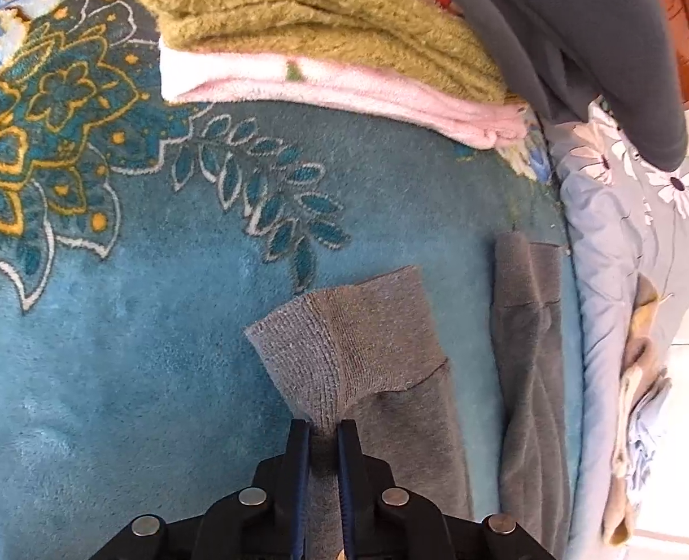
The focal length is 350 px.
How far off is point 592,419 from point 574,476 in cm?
8.9

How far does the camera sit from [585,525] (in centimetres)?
33.5

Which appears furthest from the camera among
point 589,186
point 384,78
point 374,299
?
point 589,186

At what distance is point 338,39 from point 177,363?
165mm

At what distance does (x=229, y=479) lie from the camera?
129 mm

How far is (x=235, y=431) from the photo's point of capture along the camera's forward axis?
5.32 inches

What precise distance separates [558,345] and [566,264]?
0.136 m

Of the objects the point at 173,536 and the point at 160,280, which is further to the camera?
the point at 160,280

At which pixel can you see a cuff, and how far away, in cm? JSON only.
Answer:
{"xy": [352, 335], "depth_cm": 14.3}

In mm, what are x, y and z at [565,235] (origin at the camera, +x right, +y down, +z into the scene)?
(291, -70, 392)

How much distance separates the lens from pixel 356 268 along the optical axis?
18.8cm

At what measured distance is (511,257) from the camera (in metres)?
0.249

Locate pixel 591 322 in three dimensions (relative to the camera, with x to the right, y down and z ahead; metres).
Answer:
(0.324, 0.040, 0.369)

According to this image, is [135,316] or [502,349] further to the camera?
[502,349]

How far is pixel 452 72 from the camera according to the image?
169 millimetres

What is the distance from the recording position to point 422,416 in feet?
0.518

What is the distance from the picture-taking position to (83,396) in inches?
4.00
